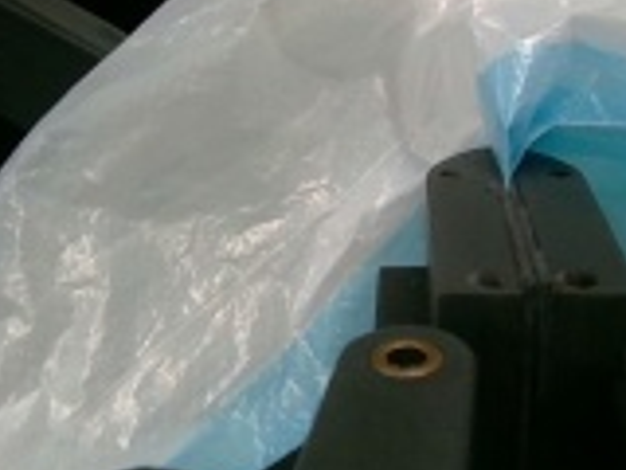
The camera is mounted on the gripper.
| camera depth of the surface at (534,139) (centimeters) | 11.8 |
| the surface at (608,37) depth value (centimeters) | 11.6 |
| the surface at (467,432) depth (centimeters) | 6.2 |
